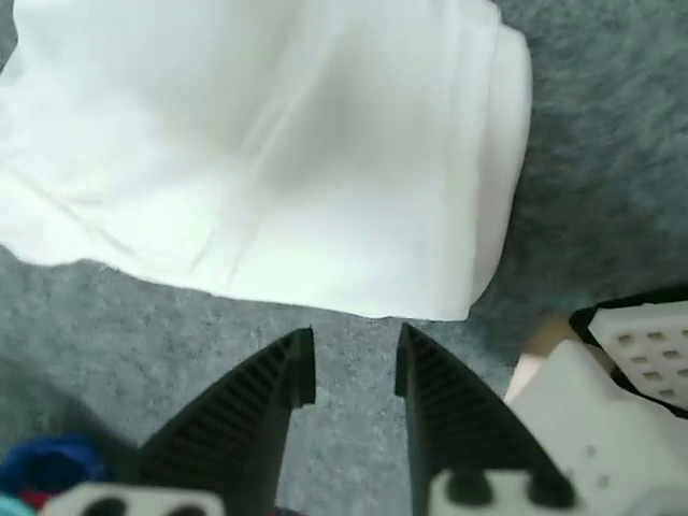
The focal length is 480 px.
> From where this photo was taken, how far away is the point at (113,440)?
25.9 cm
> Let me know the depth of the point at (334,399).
22.4 cm
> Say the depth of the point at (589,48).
16.6 cm
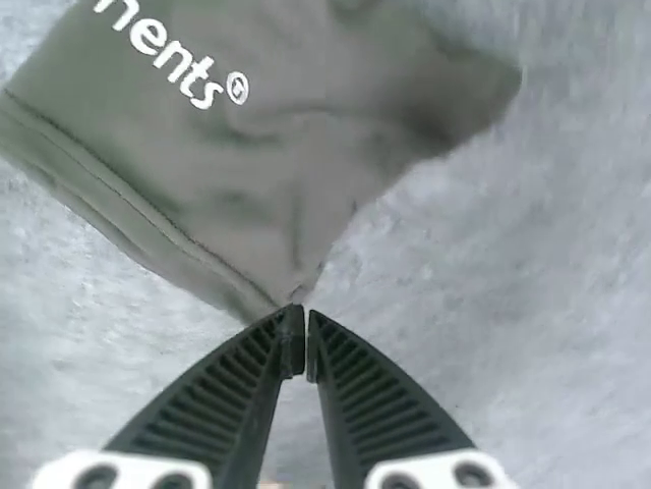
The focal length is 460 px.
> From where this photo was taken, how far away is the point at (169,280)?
23.8 cm
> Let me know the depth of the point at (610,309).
24.4 cm
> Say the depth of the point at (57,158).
20.1 cm
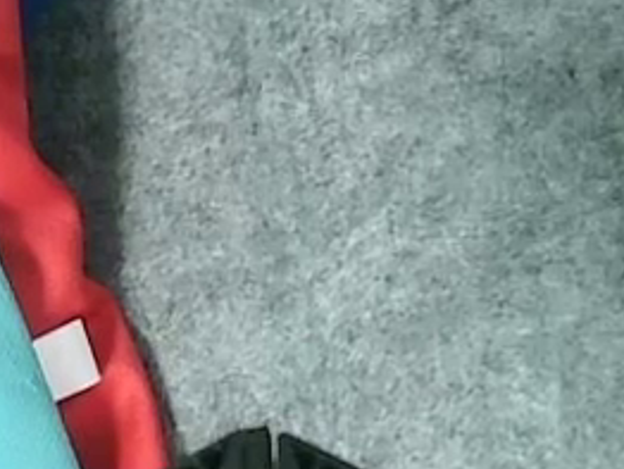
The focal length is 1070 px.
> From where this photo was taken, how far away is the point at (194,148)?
21.7 cm
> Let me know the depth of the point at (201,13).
21.6 cm
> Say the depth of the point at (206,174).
21.7 cm
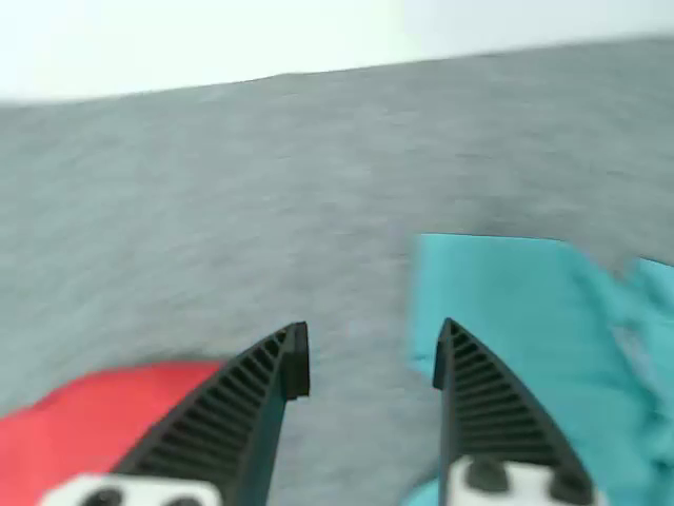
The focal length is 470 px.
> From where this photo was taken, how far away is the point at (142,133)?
45.5 cm
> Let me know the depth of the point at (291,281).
37.8 cm
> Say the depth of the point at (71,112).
47.8 cm
